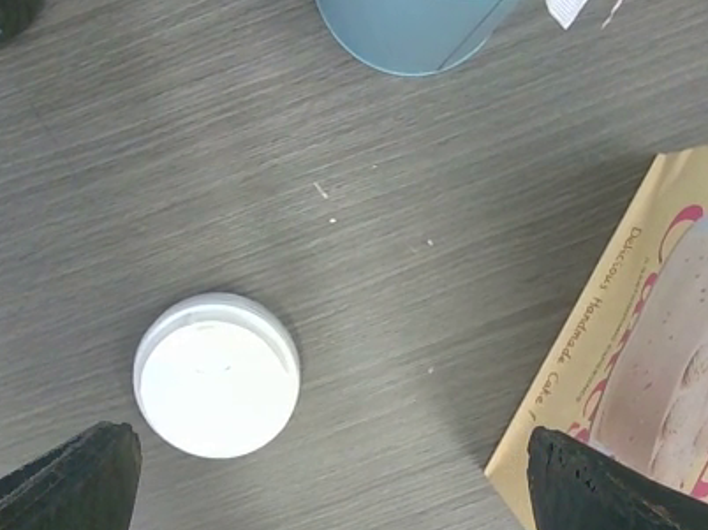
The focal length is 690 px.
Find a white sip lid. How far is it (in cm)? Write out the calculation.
Location: (217, 375)
Opposite edges: (160, 318), (276, 434)
Apparent size = √((276 - 160)² + (434 - 318)²) = 164 px
Actual size ≈ 8.7 cm
Depth = focal length × actual size / apparent size = 690 × 8.7 / 164 = 36.6 cm
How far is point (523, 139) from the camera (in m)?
0.38
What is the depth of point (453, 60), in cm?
35.6
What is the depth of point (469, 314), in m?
0.40
